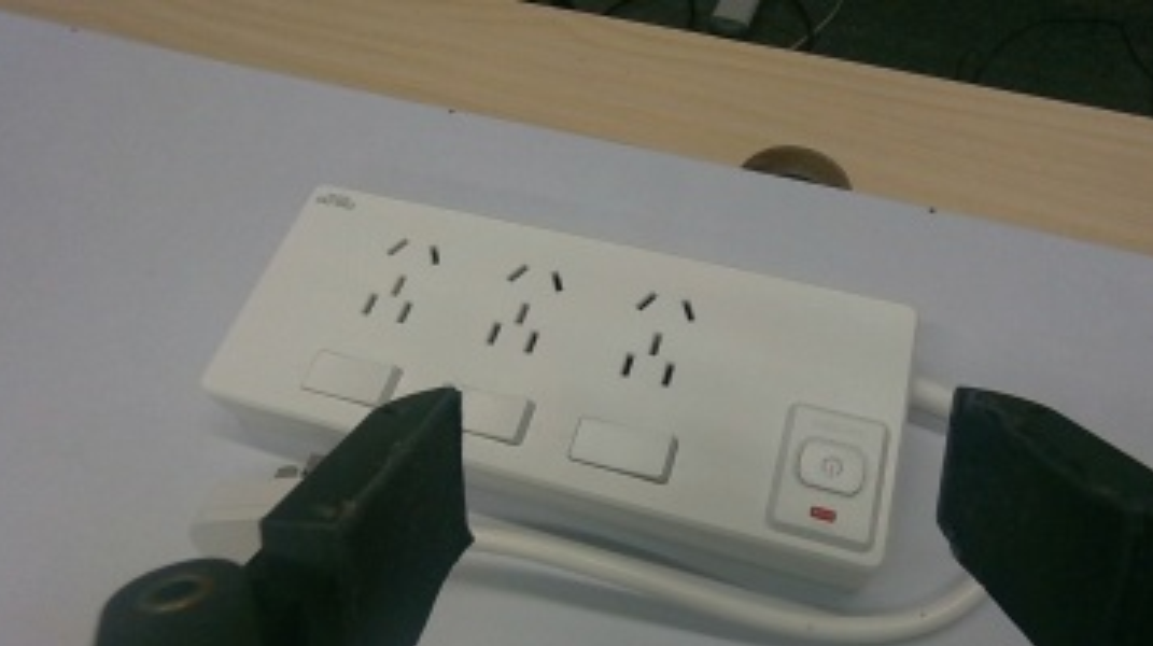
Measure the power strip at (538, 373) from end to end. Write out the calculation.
Physical size ≈ 21.0 cm
Opposite edges: (242, 310), (896, 451)
Apparent size = √((896 - 242)² + (451 - 310)²) = 669 px
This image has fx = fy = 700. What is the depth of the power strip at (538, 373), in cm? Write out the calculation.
Depth = focal length · physical size / apparent size = 700 · 21.0 / 669 = 22.0 cm
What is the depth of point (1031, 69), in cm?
111.8
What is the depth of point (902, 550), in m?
0.21
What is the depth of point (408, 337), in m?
0.22
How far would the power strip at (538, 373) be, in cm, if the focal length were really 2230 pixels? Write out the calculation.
Depth = focal length · physical size / apparent size = 2230 · 21.0 / 669 = 70.0 cm
